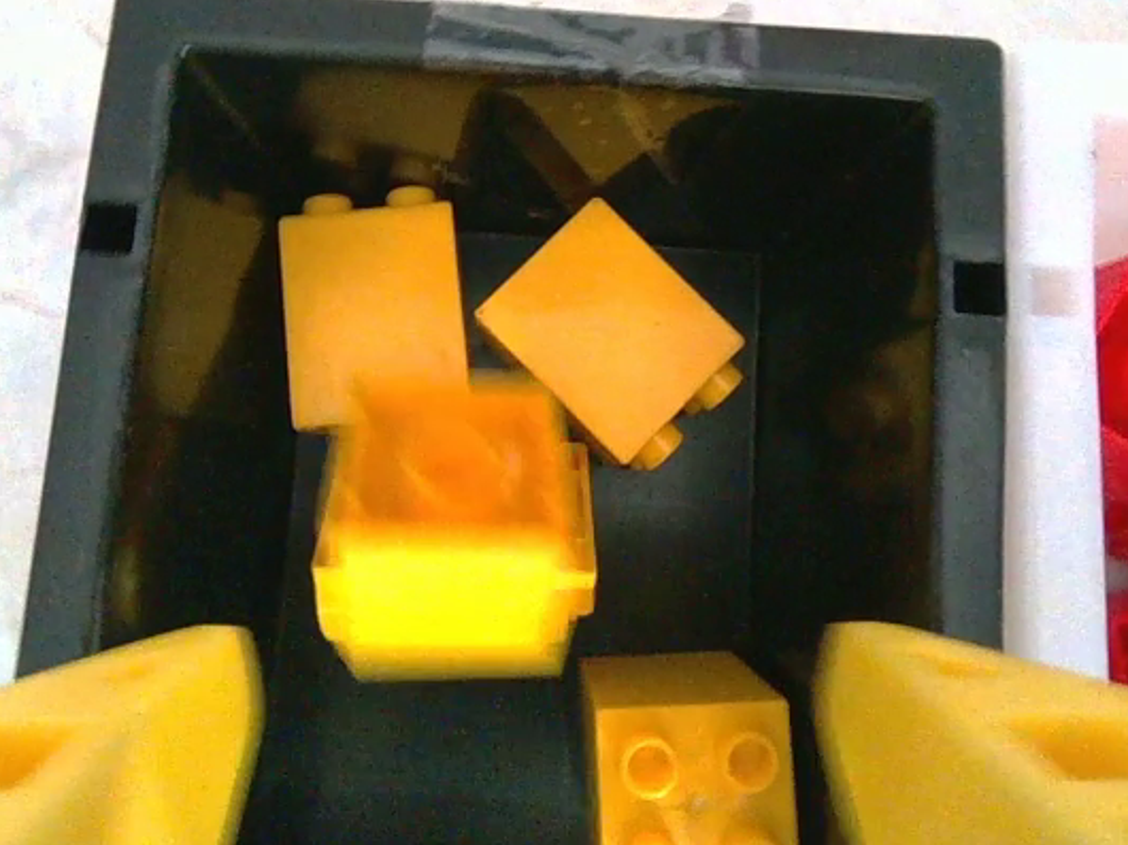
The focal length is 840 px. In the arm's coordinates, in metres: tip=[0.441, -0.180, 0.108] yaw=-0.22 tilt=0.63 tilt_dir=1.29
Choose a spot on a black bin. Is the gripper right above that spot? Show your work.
Black bin: at (824, 186)
Where the gripper would land: (523, 622)
Gap right in the picture ≈ 0.050 m
Gap up in the picture ≈ 0.071 m
Picture right, in the arm's axes = (cos(yaw), sin(yaw)) = (cos(-0.22), sin(-0.22)) = (0.976, -0.218)
Picture up, in the arm's axes = (-sin(yaw), cos(yaw)) = (0.218, 0.976)
Move = gap right × picture right + gap up × picture up = 0.050 × (0.976, -0.218) + 0.071 × (0.218, 0.976) = (0.064, 0.058) m
New position = tip + move = (0.441, -0.180) + (0.064, 0.058) = (0.505, -0.122) m
Length of the move = √(0.064² + 0.058²) = 0.086 m
Lined up (within 0.02 m)? 0.086 ≥ 0.02, so no
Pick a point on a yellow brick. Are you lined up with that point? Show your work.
Yellow brick: at (369, 275)
Where the gripper would land: (523, 622)
Gap right in the picture ≈ -0.027 m
Gap up in the picture ≈ 0.060 m
Picture right, in the arm's axes = (cos(yaw), sin(yaw)) = (cos(-0.22), sin(-0.22)) = (0.976, -0.218)
Picture up, in the arm's axes = (-sin(yaw), cos(yaw)) = (0.218, 0.976)
Move = gap right × picture right + gap up × picture up = -0.027 × (0.976, -0.218) + 0.060 × (0.218, 0.976) = (-0.013, 0.064) m
New position = tip + move = (0.441, -0.180) + (-0.013, 0.064) = (0.428, -0.116) m
Length of the move = √((-0.013)² + 0.064²) = 0.065 m
Lined up (within 0.02 m)? 0.065 ≥ 0.02, so no
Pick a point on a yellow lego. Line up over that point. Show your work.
Yellow lego: at (692, 756)
Where the gripper would land: (523, 622)
Gap right in the picture ≈ 0.027 m
Gap up in the picture ≈ -0.022 m
Picture right, in the arm's axes = (cos(yaw), sin(yaw)) = (cos(-0.22), sin(-0.22)) = (0.976, -0.218)
Picture up, in the arm's axes = (-sin(yaw), cos(yaw)) = (0.218, 0.976)
Move = gap right × picture right + gap up × picture up = 0.027 × (0.976, -0.218) + (-0.022) × (0.218, 0.976) = (0.022, -0.027) m
New position = tip + move = (0.441, -0.180) + (0.022, -0.027) = (0.463, -0.207) m
Length of the move = √(0.022² + (-0.027)²) = 0.035 m
Lined up before the move (within 0.02 m)? 0.035 ≥ 0.02, so no
